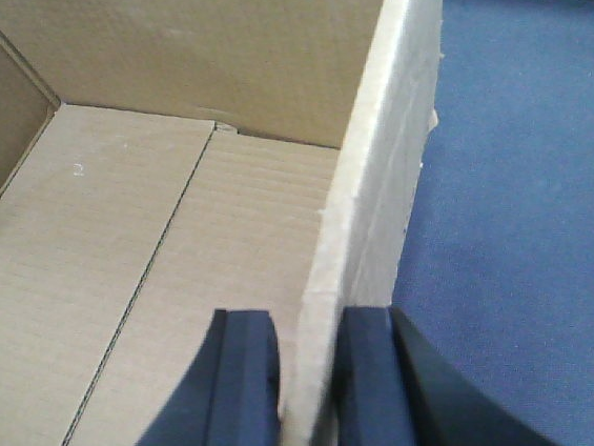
Query: What depth would a depth sensor at the camera report for the spot at pixel [16, 82] (centimeters)?
Result: 38.6 centimeters.
Query: the depth at the spot at pixel [224, 215] (centimeters)?
Result: 33.8 centimeters.
Query: More than 20 centimeters between the camera and the spot at pixel [365, 378]? (yes/no)
Result: No.
Query: please estimate depth for the spot at pixel [246, 279]
Answer in centimeters.
Result: 31.2 centimeters.
Query: Please tell me the depth of the spot at pixel [208, 6] as seen from the camera. Answer in centimeters.
Result: 27.2 centimeters.
Query: In this picture, how far from the camera is the spot at pixel [82, 184] (centimeters)?
Result: 37.6 centimeters.
Query: Find the real distance, not the image one, between the spot at pixel [16, 82] and the spot at pixel [82, 184]. Answer in centimeters.
Result: 9.4 centimeters.
Query: depth of the spot at pixel [441, 406]
Answer in centimeters.
Result: 7.5 centimeters.
